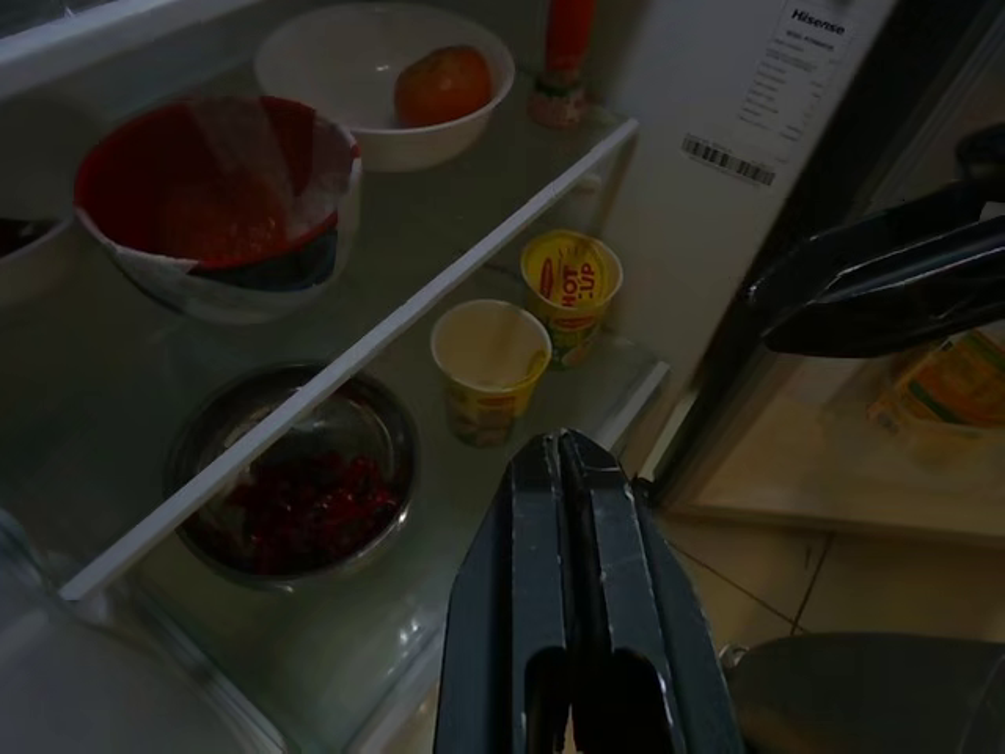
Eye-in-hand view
Width-wise, the yellow bin located at (570, 270) comes in at 9.0 cm.
The yellow bin located at (570, 270) has a depth from the camera of 60.1 cm.
The steel bowl located at (361, 420) lies at roughly 56.7 cm from the camera.
